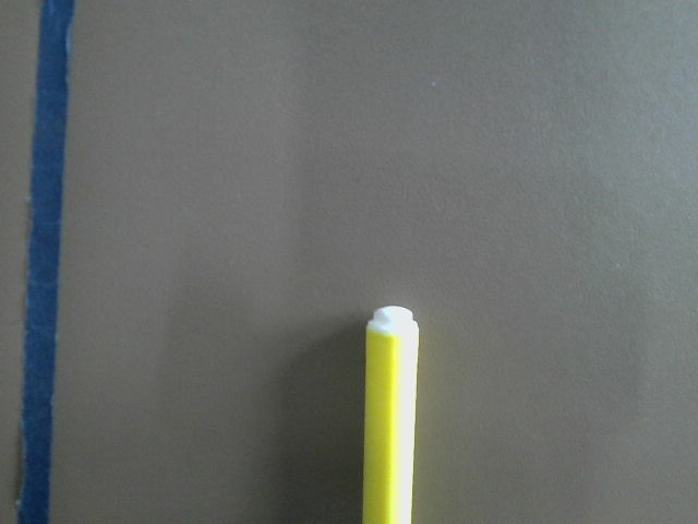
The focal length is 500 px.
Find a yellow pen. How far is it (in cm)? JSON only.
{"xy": [390, 332], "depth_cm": 15.0}
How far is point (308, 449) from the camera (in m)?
0.166
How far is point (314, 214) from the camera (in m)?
0.159
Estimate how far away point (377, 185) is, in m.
0.159
